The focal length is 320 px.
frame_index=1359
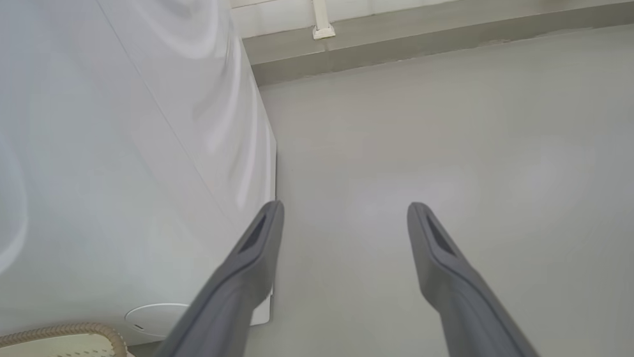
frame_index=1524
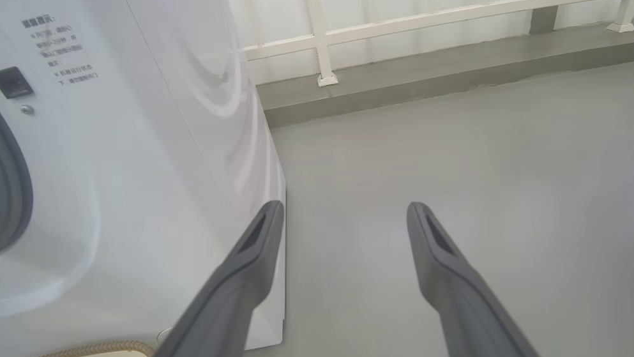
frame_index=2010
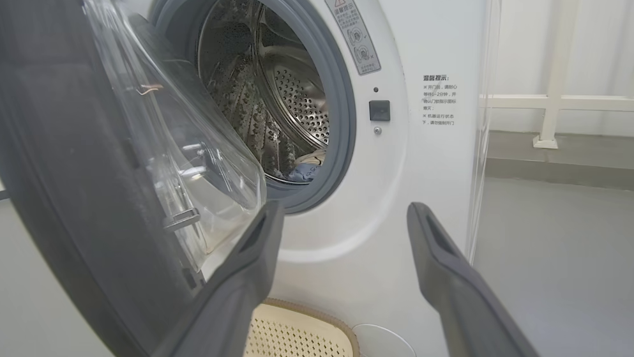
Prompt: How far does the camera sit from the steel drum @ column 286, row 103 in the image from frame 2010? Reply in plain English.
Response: The steel drum @ column 286, row 103 in the image from frame 2010 is at a depth of 73.0 centimetres.

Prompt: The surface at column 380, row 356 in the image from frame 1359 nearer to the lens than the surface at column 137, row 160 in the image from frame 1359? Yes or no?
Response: no

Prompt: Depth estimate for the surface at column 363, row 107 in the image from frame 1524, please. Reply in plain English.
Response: The range from the camera to the surface at column 363, row 107 in the image from frame 1524 is 98.8 centimetres.

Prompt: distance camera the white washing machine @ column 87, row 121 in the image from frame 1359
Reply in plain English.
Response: The white washing machine @ column 87, row 121 in the image from frame 1359 has a depth from the camera of 19.0 centimetres.

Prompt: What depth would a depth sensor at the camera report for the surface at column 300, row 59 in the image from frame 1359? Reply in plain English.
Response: From where the picture was taken, the surface at column 300, row 59 in the image from frame 1359 is about 85.4 centimetres away.

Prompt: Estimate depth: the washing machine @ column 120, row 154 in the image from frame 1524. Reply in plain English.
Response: The distance from the camera to the washing machine @ column 120, row 154 in the image from frame 1524 is 25.3 centimetres.

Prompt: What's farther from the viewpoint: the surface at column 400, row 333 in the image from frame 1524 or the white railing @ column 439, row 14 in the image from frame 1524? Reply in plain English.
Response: Between the surface at column 400, row 333 in the image from frame 1524 and the white railing @ column 439, row 14 in the image from frame 1524, the object deeper in the scene is the white railing @ column 439, row 14 in the image from frame 1524.

